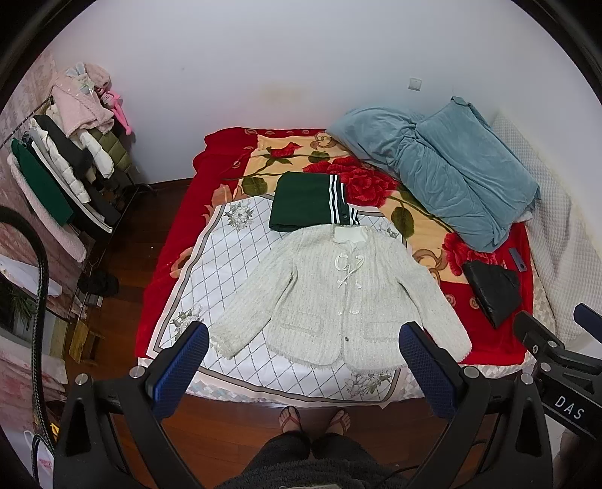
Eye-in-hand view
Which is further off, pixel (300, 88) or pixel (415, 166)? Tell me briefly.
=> Given pixel (300, 88) and pixel (415, 166), the farther one from the lens is pixel (300, 88).
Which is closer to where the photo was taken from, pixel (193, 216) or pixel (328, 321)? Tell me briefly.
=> Of pixel (193, 216) and pixel (328, 321), the shallower in depth is pixel (328, 321).
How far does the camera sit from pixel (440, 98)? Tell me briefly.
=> Relative to the camera, pixel (440, 98) sits at a depth of 40.1 in.
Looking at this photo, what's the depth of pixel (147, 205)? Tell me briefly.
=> The distance between the lens and pixel (147, 205) is 62.4 in.
